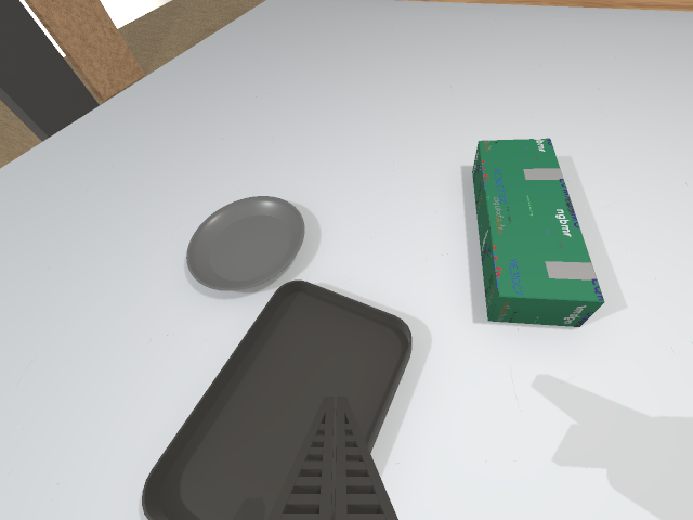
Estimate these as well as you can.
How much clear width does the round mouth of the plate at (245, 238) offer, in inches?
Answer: 5.0
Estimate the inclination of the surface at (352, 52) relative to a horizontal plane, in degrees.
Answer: 0
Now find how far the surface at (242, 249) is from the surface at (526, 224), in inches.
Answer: 11.3
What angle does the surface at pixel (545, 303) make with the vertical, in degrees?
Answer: 2
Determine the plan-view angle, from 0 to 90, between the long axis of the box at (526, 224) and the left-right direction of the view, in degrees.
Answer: 82
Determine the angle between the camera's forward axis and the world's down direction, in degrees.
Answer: 37
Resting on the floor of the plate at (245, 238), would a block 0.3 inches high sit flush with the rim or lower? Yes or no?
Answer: Yes
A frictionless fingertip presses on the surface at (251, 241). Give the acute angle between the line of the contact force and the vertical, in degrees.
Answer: 0
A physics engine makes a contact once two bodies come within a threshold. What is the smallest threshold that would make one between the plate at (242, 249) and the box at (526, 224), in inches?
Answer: 7.1
